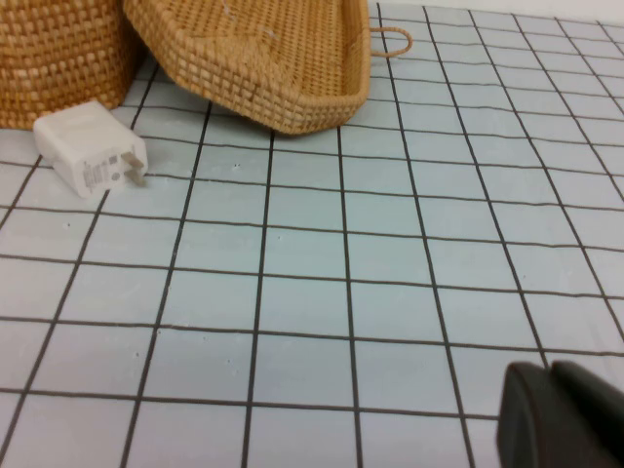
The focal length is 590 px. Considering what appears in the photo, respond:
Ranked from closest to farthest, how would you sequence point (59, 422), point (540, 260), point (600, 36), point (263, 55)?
point (59, 422)
point (540, 260)
point (263, 55)
point (600, 36)

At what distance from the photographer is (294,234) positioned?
34.8cm

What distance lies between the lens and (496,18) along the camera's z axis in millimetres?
620

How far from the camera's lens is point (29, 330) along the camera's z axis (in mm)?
282

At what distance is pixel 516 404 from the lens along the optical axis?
107 mm

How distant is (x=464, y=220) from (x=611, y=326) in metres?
0.102

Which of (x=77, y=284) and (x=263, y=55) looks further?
(x=263, y=55)

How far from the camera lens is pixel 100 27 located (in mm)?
389

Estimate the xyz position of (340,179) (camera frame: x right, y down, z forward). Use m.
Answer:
(0.021, -0.045, 0.391)

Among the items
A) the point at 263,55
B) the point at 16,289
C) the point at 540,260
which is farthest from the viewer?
the point at 263,55

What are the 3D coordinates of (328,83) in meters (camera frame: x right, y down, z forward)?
(0.014, -0.125, 0.450)

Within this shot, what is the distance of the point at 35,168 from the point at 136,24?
110mm

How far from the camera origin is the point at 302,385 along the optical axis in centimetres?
27.4

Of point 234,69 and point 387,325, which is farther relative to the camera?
point 234,69

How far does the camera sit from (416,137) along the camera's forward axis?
437 millimetres

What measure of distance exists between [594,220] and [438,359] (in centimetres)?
17.0

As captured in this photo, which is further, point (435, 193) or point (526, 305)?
point (435, 193)

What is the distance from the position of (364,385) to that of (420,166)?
0.188 meters

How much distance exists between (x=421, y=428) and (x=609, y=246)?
0.191m

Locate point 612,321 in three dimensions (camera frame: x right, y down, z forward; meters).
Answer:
(0.165, 0.040, 0.325)

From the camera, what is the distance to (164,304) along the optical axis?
301 mm

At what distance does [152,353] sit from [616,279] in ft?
0.867

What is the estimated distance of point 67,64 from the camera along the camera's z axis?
384 millimetres
